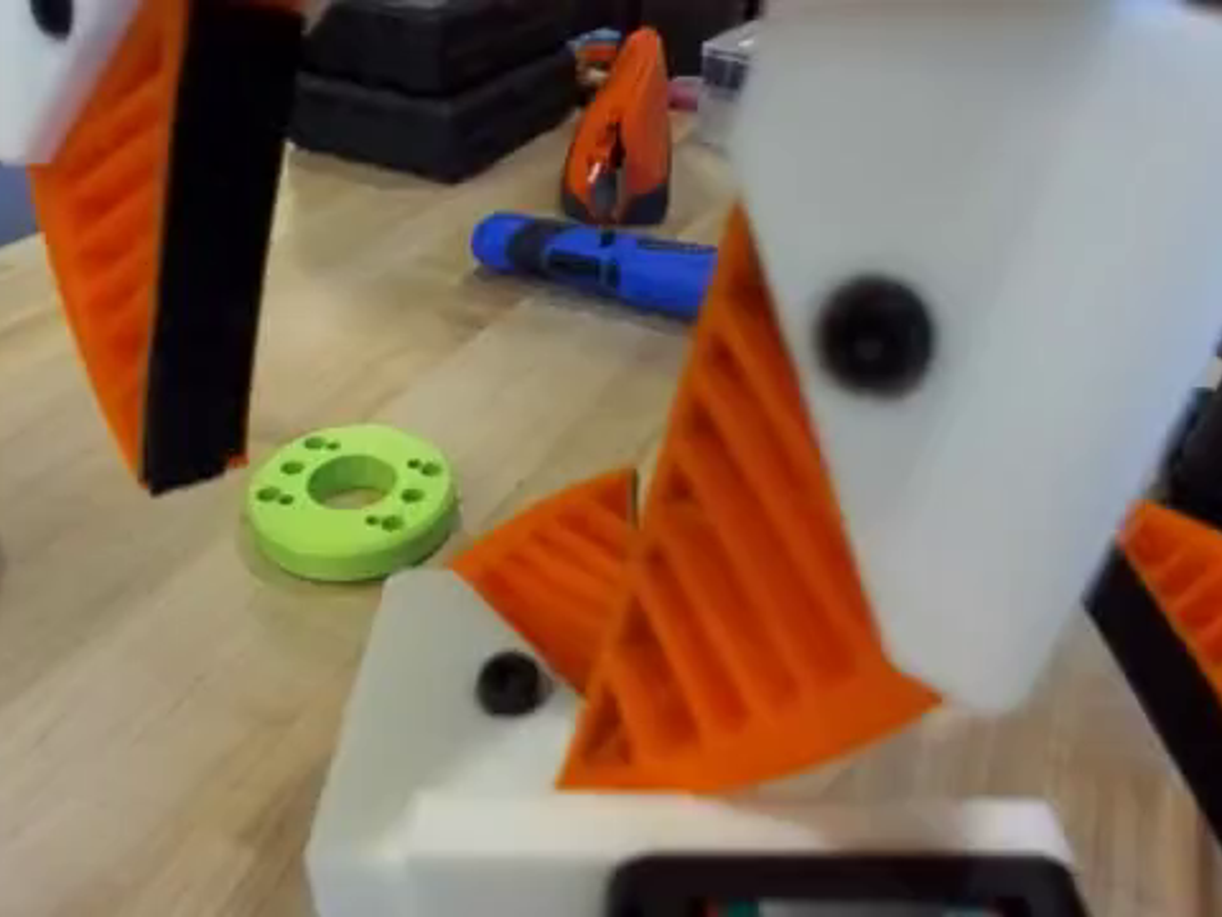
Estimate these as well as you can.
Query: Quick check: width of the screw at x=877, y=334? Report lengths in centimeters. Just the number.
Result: 1.1
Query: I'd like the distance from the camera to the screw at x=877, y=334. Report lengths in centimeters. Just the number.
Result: 8.7
